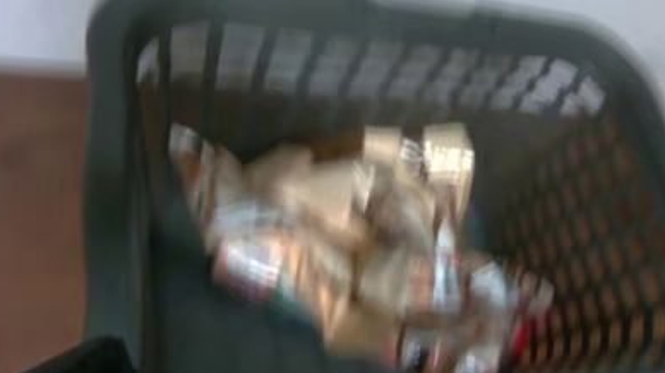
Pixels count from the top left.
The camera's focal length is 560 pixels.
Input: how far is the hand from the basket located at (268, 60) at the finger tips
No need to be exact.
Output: Approximately 13 inches.
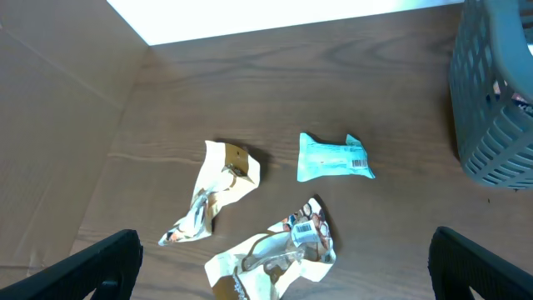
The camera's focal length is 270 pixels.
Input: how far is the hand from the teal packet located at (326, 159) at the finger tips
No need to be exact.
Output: Approximately 14 inches.
